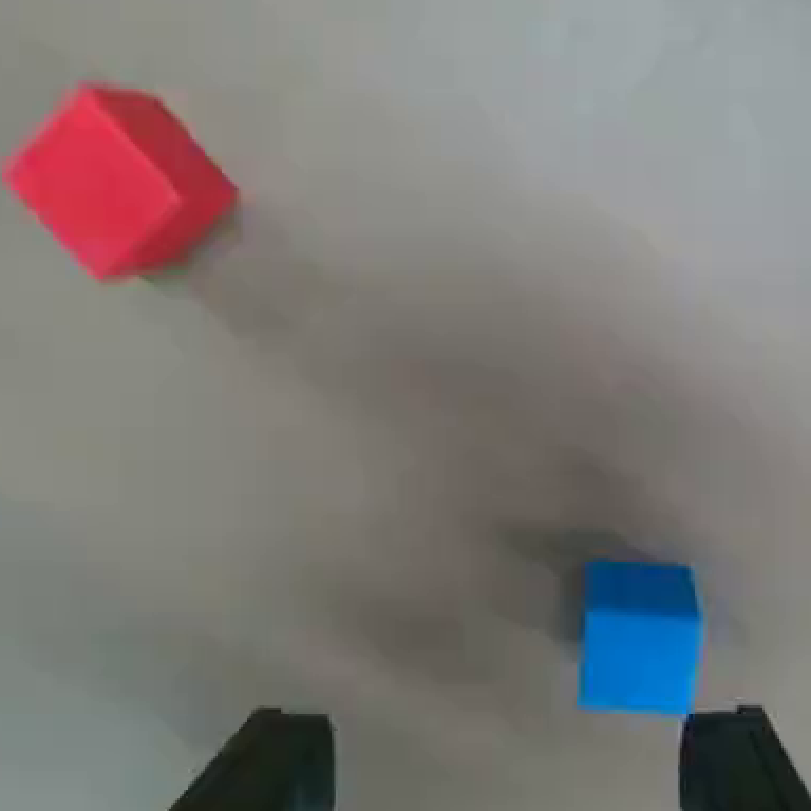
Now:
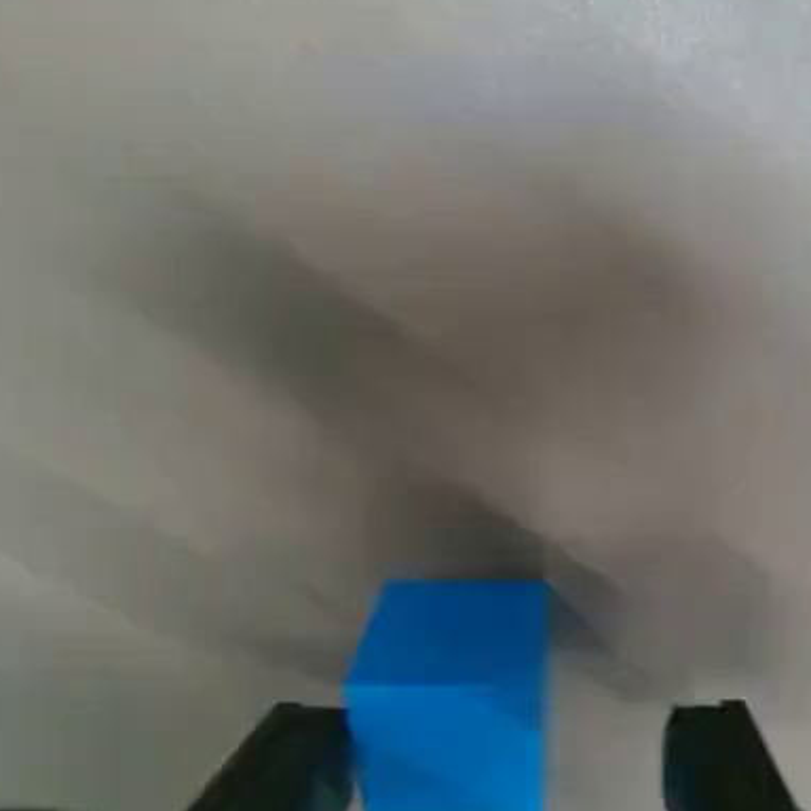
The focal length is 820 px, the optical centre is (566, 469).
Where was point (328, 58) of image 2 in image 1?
[600, 265]
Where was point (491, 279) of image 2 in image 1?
[682, 382]
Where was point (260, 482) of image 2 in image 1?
[532, 504]
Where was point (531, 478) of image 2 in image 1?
[699, 499]
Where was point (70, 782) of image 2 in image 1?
[375, 711]
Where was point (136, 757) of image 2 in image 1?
[423, 692]
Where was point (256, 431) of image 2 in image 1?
[534, 472]
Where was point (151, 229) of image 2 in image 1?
[489, 355]
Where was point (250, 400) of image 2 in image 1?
[533, 453]
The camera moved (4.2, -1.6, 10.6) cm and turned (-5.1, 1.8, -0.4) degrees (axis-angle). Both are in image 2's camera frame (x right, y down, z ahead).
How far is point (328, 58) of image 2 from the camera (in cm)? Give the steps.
Same point in image 1: (600, 265)
Lens distortion: small
Corrected for the turn = (600, 265) rotated by (5.1, -1.8, 0.4) degrees = (576, 186)
Disparity in x = 576 − 328 = 248 px
Pixels from centre = 576 − 566 = 10 px
Depth = (focal length × move right − pixels from centre × move ahead) ÷ disparity = (820 × 4.2 − 10 × 10.6) ÷ 248 = (3444 − 106) ÷ 248 = 3338 ÷ 248 = 13.5 cm
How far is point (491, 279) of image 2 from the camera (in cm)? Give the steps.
Same point in image 1: (682, 382)
Lens distortion: small
Corrected for the turn = (682, 382) rotated by (5.1, -1.8, 0.4) degrees = (658, 309)
Disparity in x = 658 − 491 = 167 px
Pixels from centre = 658 − 566 = 92 px
Depth = (focal length × move right − pixels from centre × move ahead) ÷ disparity = (820 × 4.2 − 92 × 10.6) ÷ 167 = (3444 − 975.2) ÷ 167 = 2468.8 ÷ 167 = 14.8 cm
